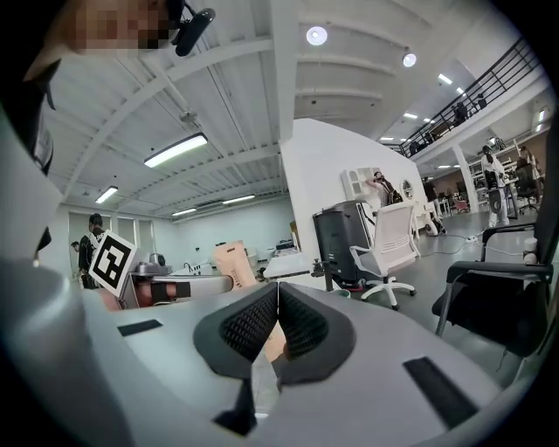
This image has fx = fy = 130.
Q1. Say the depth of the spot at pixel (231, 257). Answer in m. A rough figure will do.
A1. 0.18 m

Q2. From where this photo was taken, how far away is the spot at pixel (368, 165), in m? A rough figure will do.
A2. 2.82 m

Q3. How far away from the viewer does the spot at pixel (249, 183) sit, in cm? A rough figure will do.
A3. 416 cm

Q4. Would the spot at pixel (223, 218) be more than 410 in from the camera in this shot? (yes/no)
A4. No

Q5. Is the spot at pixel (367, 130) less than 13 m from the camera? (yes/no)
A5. Yes

